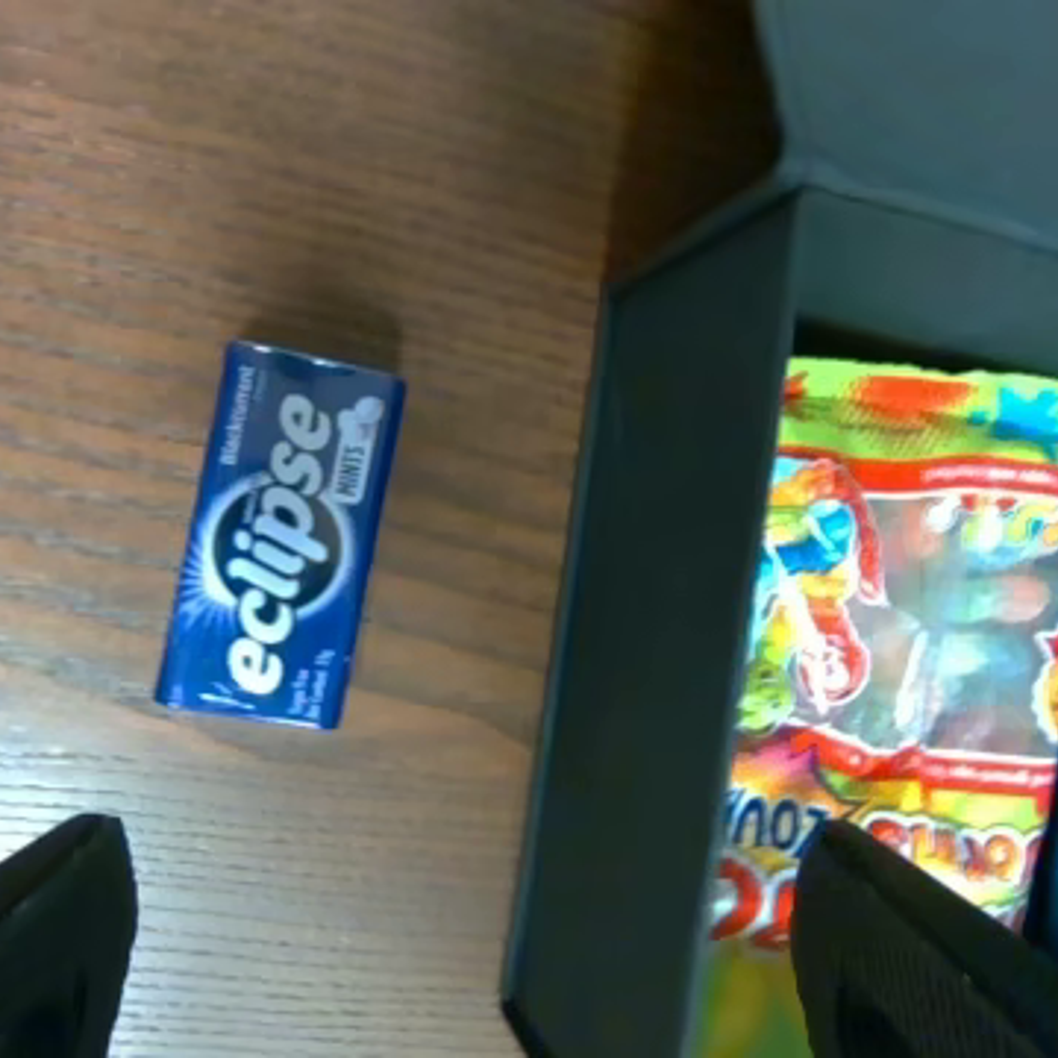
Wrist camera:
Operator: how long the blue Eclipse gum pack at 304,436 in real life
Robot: ~75 mm
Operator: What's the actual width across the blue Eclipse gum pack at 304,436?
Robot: ~37 mm
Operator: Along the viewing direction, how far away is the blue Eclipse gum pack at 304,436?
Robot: ~198 mm
